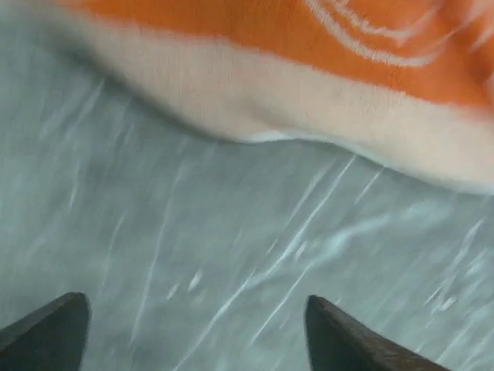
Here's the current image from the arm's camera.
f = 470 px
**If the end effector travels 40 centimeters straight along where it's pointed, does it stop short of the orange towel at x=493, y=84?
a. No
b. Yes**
a

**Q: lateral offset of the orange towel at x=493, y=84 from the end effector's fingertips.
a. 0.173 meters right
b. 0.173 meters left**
a

